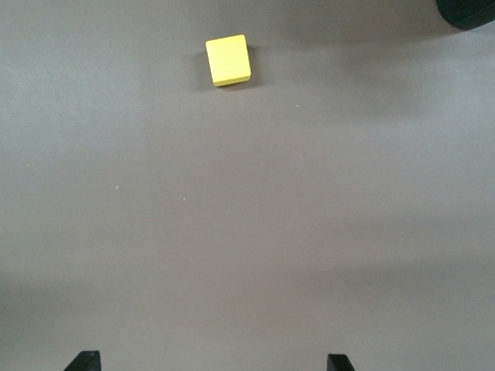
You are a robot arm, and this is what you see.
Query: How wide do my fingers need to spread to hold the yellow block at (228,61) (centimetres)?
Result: 5.0 centimetres
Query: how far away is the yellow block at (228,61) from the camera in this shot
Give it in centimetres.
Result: 47.9 centimetres
